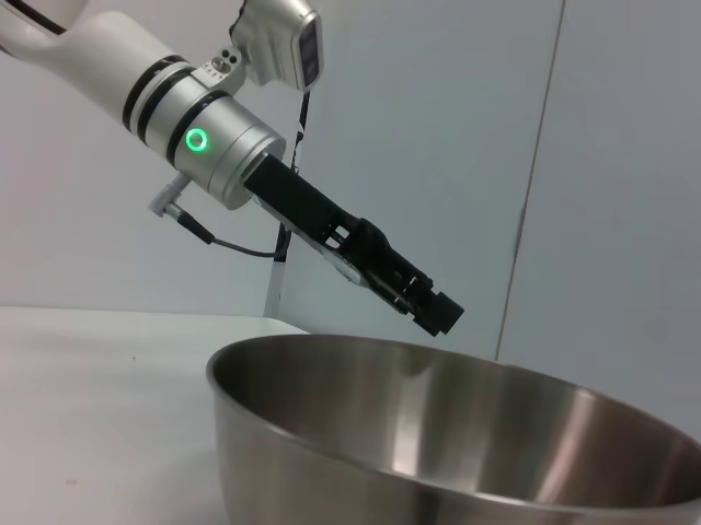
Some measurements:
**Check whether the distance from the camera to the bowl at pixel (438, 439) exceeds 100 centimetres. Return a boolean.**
False

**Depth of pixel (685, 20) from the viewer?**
54.8 centimetres.

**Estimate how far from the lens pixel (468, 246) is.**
71.2 centimetres.

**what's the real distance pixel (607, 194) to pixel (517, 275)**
11.8 centimetres.

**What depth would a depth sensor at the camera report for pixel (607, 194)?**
59.3 centimetres.

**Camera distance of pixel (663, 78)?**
56.0 centimetres.

